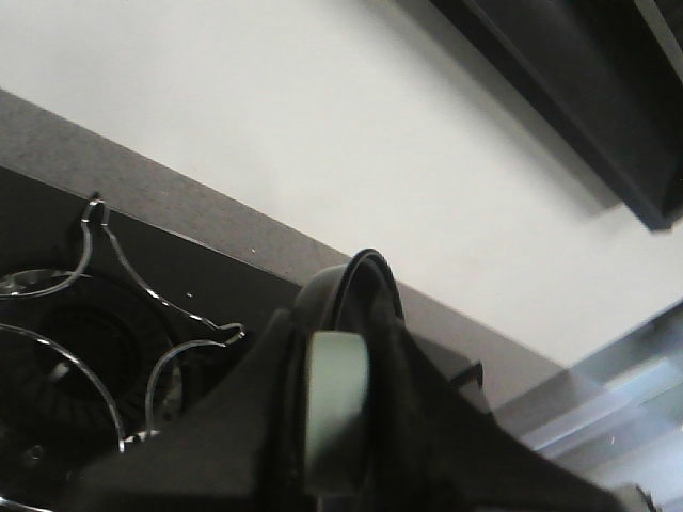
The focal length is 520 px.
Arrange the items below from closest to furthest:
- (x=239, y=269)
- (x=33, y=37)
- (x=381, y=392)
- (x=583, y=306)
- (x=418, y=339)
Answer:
(x=381, y=392)
(x=33, y=37)
(x=239, y=269)
(x=418, y=339)
(x=583, y=306)

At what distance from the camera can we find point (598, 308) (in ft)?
3.183

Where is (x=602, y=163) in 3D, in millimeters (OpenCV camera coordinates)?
(295, -78, 598)

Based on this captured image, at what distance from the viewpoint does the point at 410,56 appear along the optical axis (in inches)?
20.68

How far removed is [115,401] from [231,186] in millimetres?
319

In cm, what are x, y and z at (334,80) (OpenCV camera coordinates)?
(-0.8, -15.3, 52.9)

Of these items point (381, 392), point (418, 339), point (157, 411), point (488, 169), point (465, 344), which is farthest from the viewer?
point (465, 344)

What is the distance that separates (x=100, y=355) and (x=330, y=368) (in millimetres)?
291

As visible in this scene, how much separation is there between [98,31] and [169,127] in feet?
0.356

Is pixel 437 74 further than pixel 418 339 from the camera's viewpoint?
No

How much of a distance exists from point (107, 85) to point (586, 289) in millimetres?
806

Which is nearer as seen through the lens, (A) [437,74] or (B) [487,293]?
(A) [437,74]

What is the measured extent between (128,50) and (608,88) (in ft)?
1.567

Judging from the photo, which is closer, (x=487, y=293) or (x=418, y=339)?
(x=418, y=339)

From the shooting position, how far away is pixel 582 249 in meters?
0.828

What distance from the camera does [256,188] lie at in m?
0.612

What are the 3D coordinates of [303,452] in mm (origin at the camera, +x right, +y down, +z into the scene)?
(-7, 39, 92)

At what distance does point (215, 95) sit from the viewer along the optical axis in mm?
515

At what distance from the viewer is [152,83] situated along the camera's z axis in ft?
1.620

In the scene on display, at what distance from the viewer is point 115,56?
0.469 m

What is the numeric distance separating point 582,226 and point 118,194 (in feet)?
2.103

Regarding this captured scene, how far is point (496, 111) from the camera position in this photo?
598 mm

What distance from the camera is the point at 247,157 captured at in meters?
0.576
